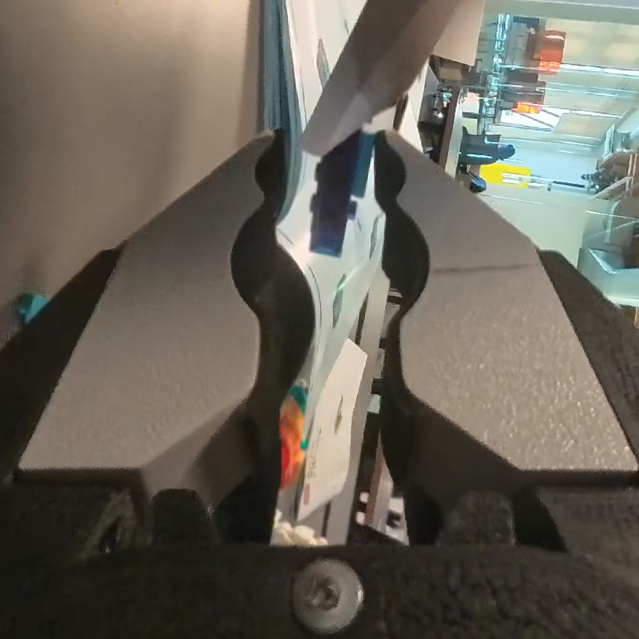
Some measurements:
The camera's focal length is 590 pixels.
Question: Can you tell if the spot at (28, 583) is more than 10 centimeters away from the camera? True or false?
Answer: false

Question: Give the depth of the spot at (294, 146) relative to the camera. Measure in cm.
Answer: 22.3 centimeters

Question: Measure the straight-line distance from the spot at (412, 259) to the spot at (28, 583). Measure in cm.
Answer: 6.5 centimeters

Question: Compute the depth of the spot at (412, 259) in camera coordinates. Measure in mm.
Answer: 98 millimeters

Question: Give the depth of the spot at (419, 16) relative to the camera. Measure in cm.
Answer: 9.5 centimeters

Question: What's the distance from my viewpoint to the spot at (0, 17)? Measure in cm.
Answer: 9.6 centimeters

